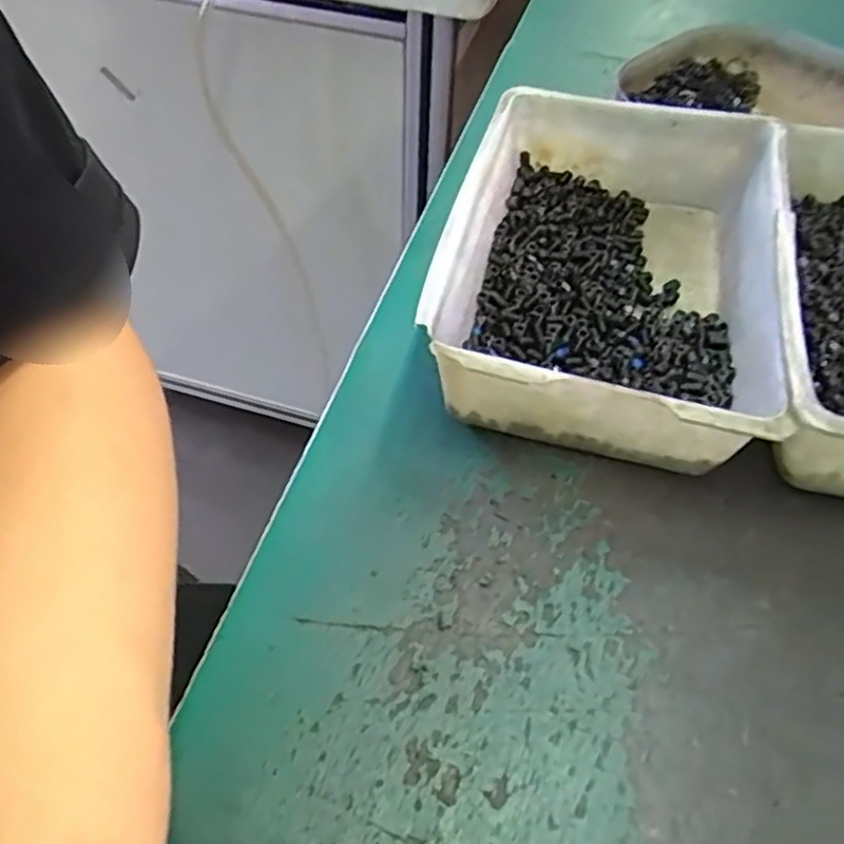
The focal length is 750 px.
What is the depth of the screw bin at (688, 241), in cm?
34.4
